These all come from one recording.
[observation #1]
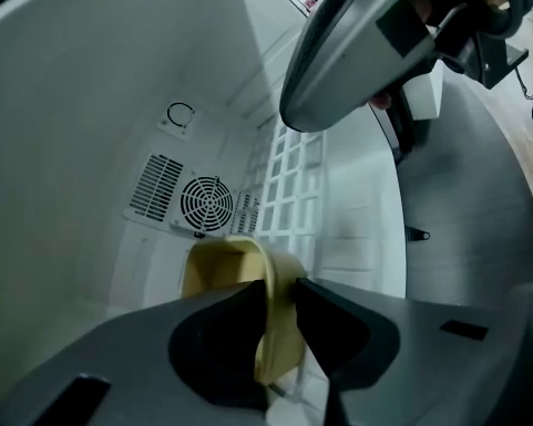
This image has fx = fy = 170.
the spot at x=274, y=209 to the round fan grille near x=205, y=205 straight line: 11.1 cm
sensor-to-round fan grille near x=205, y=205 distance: 23.6 cm
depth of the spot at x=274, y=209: 18.6 cm
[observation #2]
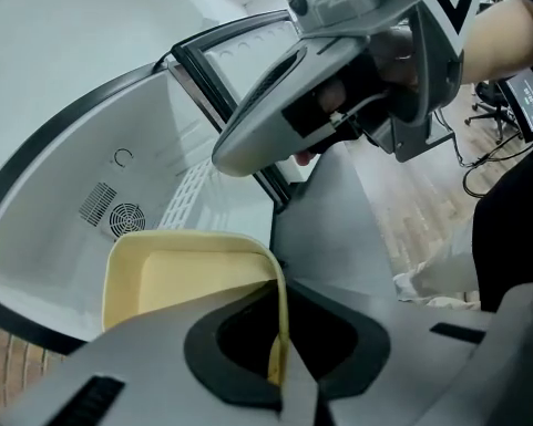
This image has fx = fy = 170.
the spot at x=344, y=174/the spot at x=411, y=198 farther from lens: the spot at x=411, y=198
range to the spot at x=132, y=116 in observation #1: 17.5 cm
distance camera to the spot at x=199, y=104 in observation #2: 27.8 cm
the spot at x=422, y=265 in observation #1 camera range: 22.8 cm
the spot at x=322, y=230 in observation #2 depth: 42.6 cm
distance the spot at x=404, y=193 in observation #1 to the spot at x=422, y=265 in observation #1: 15.5 cm
